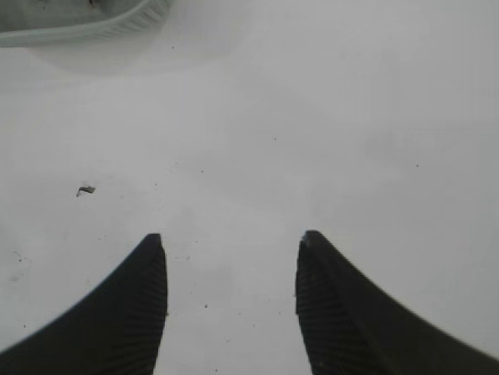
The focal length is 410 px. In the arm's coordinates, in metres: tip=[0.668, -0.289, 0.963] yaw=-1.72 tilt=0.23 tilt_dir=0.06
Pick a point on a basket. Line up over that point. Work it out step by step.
Basket: pixel (1, 18)
Spot straight below the gripper: (235, 143)
Gap right in the picture ≈ -0.156 m
Gap up in the picture ≈ 0.084 m
Picture right, in the arm's axes = (cos(yaw), sin(yaw)) = (cos(-1.72), sin(-1.72)) = (-0.149, -0.989)
Picture up, in the arm's axes = (-sin(yaw), cos(yaw)) = (0.989, -0.149)
Move = gap right × picture right + gap up × picture up = -0.156 × (-0.149, -0.989) + 0.084 × (0.989, -0.149) = (0.106, 0.142) m
New position = tip + move = (0.668, -0.289) + (0.106, 0.142) = (0.774, -0.147) m
Distance to move = √(0.106² + 0.142²) = 0.177 m
Lined up to begin with (within 0.02 m)? 0.177 ≥ 0.02, so no
